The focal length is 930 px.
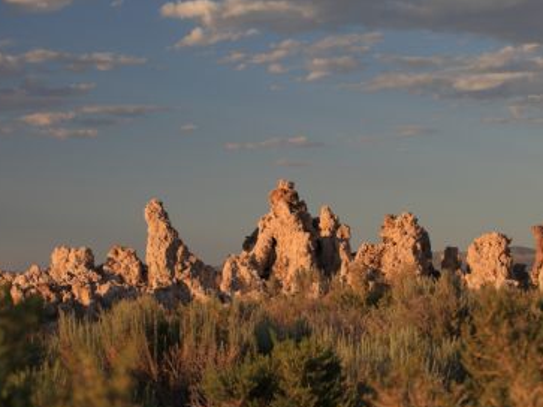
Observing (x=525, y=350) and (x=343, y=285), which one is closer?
(x=525, y=350)

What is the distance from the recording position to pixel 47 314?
13.9m

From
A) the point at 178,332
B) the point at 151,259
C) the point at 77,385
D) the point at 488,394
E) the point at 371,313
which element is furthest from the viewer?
the point at 151,259

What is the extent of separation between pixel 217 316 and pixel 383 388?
5.39 meters

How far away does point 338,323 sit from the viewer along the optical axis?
14.7 metres

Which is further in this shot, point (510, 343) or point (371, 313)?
point (371, 313)

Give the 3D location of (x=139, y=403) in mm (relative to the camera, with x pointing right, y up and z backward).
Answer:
(-1296, -1967, -9199)

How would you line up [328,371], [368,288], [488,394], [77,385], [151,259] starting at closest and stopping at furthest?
[77,385]
[488,394]
[328,371]
[368,288]
[151,259]

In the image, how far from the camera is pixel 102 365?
33.1 feet

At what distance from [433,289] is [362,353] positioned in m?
7.87

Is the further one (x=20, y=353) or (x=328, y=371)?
(x=328, y=371)

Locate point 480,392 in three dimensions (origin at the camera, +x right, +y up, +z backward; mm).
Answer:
(1757, -1587, -7791)

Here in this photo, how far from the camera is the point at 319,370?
849 cm

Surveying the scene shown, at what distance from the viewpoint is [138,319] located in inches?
450

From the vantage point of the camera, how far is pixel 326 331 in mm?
11486

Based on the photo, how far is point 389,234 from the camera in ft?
77.4

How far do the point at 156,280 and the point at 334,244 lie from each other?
20.1ft

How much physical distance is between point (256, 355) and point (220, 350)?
3.34 feet

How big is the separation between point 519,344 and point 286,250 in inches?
632

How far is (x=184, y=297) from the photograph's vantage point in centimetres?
1718

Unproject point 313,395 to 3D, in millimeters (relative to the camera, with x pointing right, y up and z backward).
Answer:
(373, -1707, -8273)

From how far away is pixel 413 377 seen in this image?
6.33 metres

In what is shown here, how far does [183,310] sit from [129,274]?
30.9 ft
